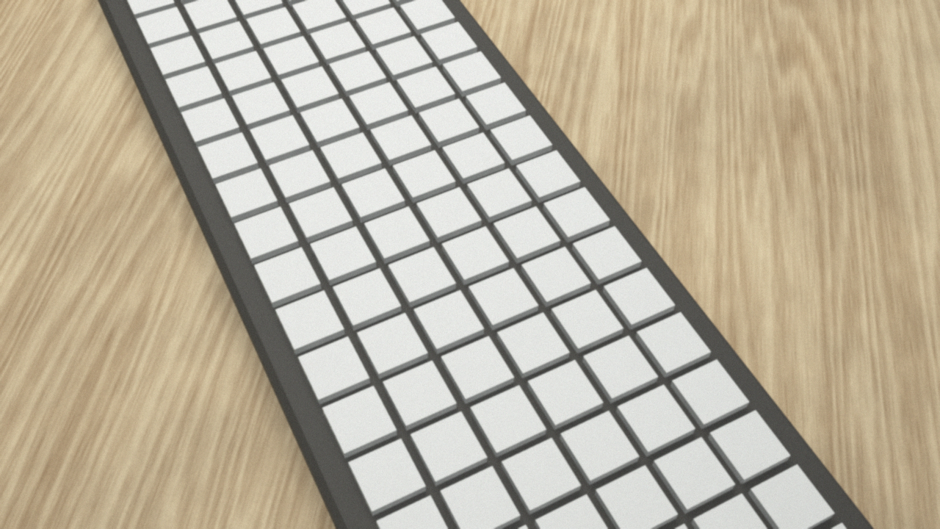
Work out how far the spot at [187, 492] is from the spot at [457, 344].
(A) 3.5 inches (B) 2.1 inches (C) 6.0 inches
A
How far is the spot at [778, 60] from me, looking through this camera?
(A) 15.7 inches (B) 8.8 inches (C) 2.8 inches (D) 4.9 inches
A
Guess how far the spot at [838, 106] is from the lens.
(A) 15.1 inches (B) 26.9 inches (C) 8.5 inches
A
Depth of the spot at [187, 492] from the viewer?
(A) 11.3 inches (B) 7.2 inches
A
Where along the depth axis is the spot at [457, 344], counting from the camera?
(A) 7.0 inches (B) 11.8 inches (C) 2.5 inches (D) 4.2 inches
B
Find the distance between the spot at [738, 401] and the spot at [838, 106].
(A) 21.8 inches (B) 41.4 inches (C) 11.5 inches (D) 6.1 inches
D
